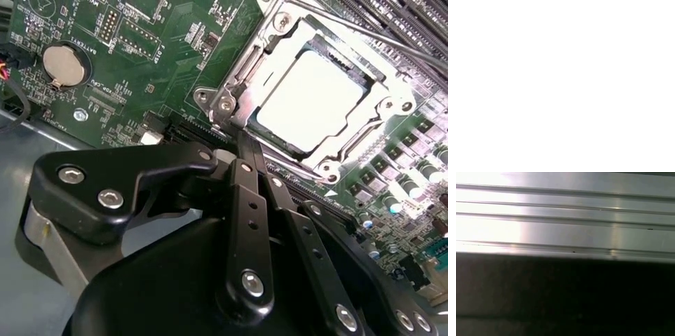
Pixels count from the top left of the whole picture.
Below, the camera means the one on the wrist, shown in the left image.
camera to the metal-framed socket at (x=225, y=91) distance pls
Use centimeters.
14.0 centimeters
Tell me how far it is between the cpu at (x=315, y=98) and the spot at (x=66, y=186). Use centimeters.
11.7 centimeters
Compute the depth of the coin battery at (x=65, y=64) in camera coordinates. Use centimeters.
13.5 centimeters
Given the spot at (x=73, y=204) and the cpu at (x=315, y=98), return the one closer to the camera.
the spot at (x=73, y=204)
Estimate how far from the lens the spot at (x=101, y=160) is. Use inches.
3.3 inches
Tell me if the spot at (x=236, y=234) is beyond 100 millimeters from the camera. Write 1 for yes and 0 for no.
0
